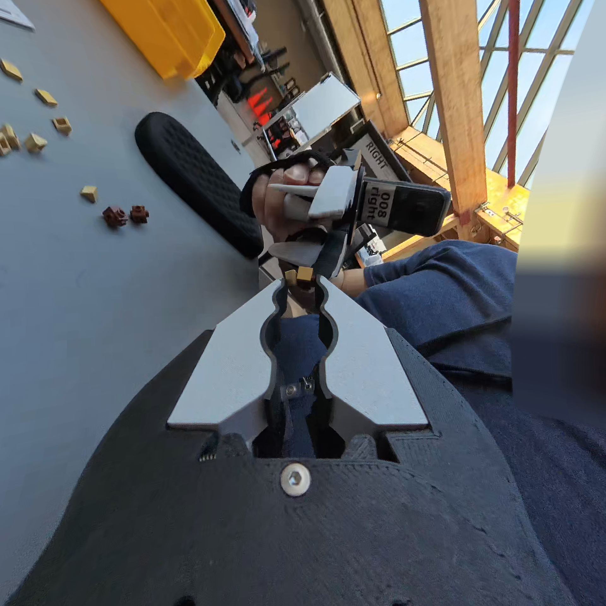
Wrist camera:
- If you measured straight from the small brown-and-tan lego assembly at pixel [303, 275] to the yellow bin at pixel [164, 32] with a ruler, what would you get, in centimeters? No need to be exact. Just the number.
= 44
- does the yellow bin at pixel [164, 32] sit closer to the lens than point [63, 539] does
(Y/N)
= N
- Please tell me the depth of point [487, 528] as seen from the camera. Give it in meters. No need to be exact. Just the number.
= 0.05
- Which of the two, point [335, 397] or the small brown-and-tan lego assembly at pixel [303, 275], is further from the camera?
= small brown-and-tan lego assembly at pixel [303, 275]
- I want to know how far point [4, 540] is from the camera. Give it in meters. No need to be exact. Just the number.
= 0.08
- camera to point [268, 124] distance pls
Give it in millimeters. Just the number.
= 3226
